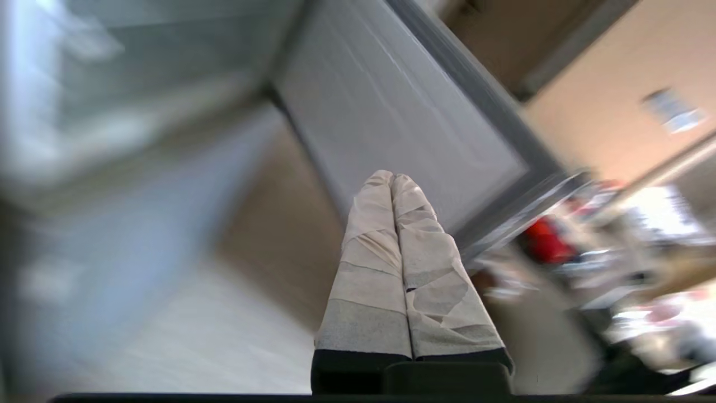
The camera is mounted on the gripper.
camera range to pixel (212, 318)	109 cm
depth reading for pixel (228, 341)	113 cm
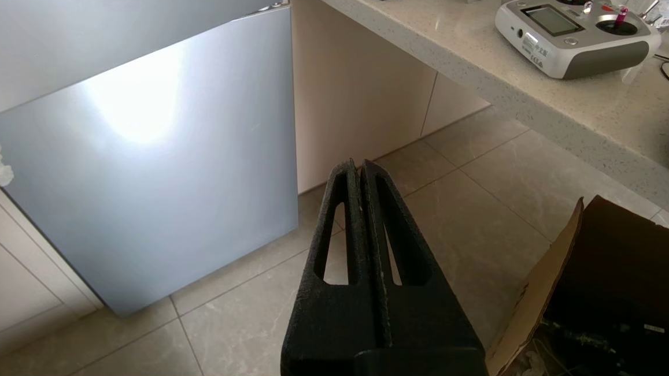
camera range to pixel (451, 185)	147 cm
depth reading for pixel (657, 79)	51 cm
